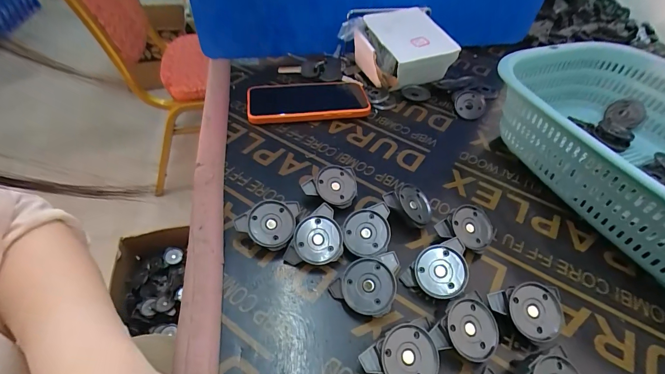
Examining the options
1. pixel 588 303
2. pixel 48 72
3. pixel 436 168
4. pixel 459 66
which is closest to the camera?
pixel 588 303

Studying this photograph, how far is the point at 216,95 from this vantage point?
0.464 m

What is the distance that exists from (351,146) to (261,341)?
0.247 m

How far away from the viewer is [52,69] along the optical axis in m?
2.000

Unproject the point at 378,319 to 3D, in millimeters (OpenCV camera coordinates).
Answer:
(37, 107, 261)

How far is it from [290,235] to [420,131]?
24.3 cm

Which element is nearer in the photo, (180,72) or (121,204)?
(180,72)

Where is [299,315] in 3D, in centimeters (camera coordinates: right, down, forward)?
(-2.6, 10.3, 25.9)

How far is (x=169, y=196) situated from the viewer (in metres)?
1.313

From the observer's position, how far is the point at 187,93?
1.078m

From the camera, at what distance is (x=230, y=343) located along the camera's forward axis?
24.1 cm

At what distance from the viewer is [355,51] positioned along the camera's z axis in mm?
519

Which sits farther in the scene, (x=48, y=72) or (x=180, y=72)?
(x=48, y=72)

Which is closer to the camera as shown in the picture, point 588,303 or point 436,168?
point 588,303

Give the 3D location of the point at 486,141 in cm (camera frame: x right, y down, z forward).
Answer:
(20.8, -6.1, 44.0)

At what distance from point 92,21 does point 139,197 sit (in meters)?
0.664

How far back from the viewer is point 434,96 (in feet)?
1.635

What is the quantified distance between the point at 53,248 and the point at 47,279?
0.034m

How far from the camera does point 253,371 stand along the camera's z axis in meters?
0.231

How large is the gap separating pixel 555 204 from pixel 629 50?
0.237m

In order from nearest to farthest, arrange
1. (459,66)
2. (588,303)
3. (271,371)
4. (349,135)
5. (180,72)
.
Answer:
(271,371)
(588,303)
(349,135)
(459,66)
(180,72)

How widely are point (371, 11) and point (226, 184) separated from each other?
0.363 meters

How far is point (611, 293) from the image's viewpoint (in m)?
0.290
